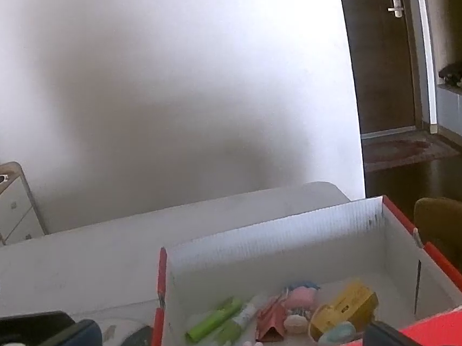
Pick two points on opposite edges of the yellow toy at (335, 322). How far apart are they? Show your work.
True size: about 7.7 cm
Opposite edges: (314, 340), (374, 292)
Apparent size = sqrt((374 - 314)^2 + (340 - 292)^2) = 77 px
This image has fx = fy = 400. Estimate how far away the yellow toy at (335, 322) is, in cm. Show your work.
Distance = focal length * true size / apparent size = 400 * 7.7 / 77 = 40.0 cm
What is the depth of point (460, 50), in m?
2.478
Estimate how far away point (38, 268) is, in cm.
70.3
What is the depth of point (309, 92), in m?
1.330
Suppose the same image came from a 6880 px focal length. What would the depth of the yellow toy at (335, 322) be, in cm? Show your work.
Distance = focal length * true size / apparent size = 6880 * 7.7 / 77 = 688.0 cm
